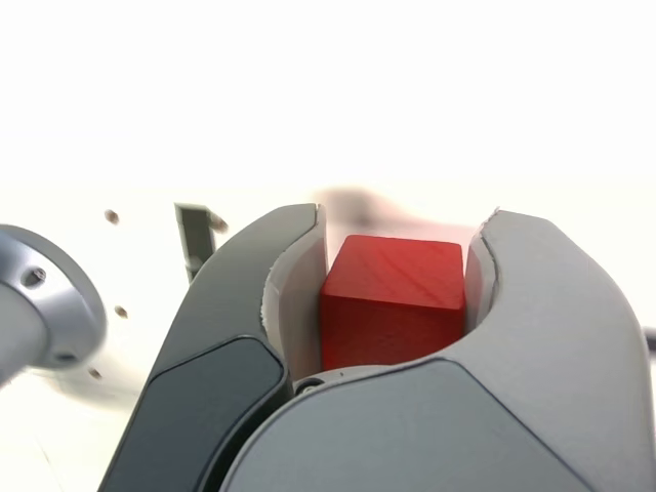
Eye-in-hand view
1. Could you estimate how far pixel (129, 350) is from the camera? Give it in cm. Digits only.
27
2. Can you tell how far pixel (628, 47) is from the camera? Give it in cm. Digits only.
14
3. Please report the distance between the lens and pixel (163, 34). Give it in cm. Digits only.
17
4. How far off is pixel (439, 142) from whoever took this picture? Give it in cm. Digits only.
17
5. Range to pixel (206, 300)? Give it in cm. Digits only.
8
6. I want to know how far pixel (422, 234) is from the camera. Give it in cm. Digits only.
19
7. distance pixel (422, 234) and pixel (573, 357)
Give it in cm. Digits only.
13
